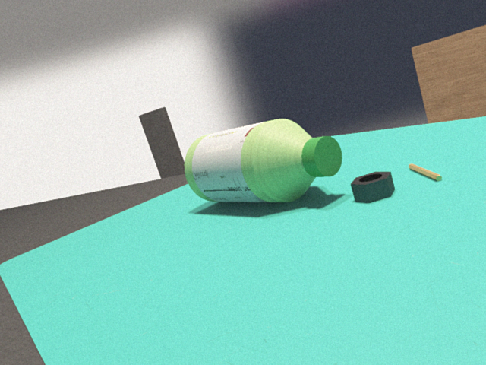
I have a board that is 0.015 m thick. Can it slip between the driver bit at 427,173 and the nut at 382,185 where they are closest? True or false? true
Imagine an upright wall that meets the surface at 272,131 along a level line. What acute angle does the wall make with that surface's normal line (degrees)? 40°
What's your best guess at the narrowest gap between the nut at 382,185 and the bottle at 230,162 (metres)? 0.013 m
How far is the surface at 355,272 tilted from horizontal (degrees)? 0°
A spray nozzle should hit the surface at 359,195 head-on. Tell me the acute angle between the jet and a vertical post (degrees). 90°
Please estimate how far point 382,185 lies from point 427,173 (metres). 0.041 m
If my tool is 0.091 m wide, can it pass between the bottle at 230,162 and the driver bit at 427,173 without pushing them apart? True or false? false
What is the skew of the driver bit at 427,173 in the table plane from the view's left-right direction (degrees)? 89°
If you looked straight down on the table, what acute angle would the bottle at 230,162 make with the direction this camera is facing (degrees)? 35°
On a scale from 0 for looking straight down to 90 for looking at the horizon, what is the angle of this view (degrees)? 79°
